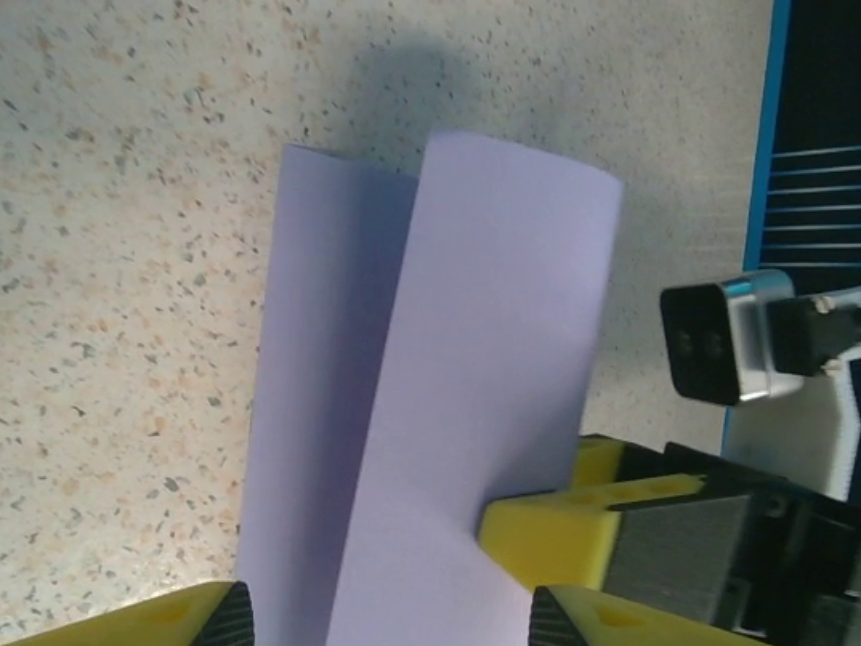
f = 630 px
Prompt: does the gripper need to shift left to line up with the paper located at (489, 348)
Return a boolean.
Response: False

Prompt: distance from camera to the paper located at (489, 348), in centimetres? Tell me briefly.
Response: Roughly 18.1 cm from the viewpoint.

